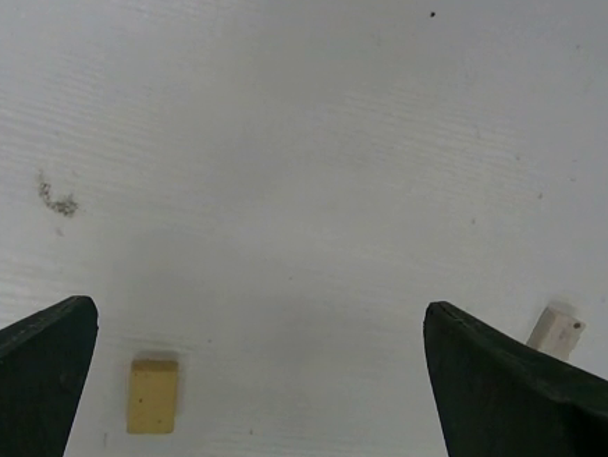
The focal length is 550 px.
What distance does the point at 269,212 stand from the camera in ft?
0.831

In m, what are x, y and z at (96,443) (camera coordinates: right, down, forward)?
(-0.101, 0.105, 0.255)

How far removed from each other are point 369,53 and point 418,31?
25 mm

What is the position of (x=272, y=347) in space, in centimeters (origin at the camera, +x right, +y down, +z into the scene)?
(-1.6, 5.9, 26.7)

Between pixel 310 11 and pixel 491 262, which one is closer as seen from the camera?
pixel 310 11

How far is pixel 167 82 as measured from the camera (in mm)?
231

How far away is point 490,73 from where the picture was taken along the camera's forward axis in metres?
0.266

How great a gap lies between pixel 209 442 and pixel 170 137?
15.2 centimetres

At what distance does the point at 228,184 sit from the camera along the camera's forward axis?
0.246 meters

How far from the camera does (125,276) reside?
0.797 feet

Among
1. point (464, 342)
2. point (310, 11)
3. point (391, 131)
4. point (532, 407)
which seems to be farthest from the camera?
point (391, 131)

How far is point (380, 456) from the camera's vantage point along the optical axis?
29.6 centimetres

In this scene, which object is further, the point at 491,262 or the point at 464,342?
the point at 491,262

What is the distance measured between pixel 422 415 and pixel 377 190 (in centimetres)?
12.9

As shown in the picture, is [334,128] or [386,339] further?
[386,339]

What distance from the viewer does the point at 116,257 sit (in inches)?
9.46

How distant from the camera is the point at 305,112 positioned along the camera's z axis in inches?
9.77

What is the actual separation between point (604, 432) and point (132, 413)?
22.0 cm

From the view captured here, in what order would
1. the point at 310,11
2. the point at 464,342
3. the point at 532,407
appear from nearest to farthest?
the point at 532,407 → the point at 464,342 → the point at 310,11

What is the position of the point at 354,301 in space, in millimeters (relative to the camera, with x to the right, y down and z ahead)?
(25, 37, 273)

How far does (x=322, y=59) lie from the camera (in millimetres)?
245

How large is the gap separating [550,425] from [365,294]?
193 millimetres

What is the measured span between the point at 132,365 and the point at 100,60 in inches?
5.32
